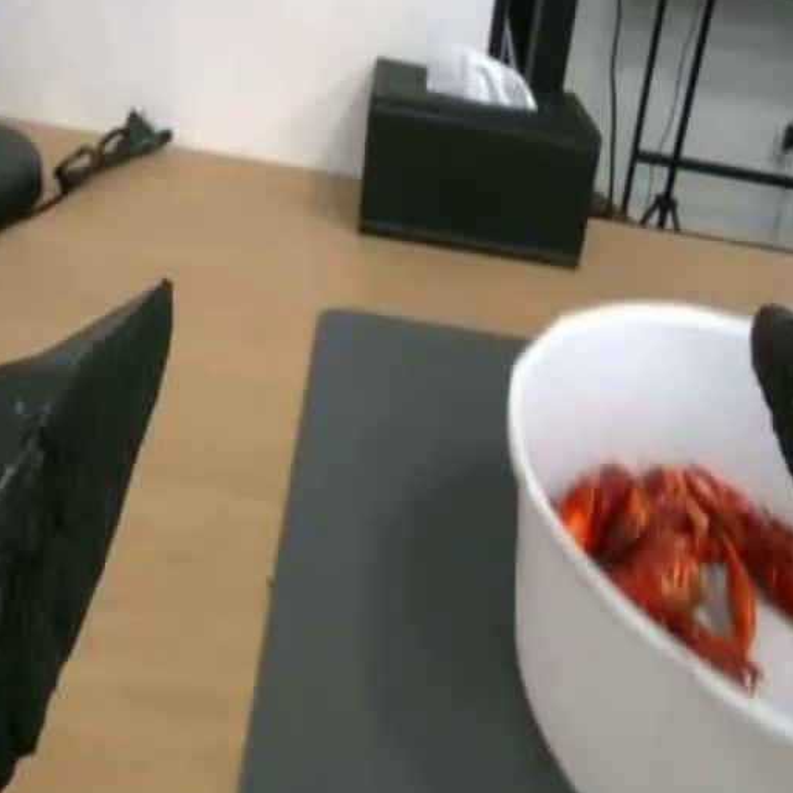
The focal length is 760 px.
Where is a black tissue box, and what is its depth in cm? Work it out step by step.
Pixel: (466, 175)
Edges: (365, 144), (592, 181)
Span in pixels = √((592 − 365)² + (181 − 144)²) = 230 px
True span ≈ 20.0 cm
Depth = focal length × true span ÷ span in pixels = 760 × 20.0 ÷ 230 = 66.1 cm
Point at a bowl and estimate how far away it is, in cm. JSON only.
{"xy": [636, 387], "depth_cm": 40.3}
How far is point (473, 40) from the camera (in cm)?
71.2
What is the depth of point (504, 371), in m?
0.54
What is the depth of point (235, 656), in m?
0.34
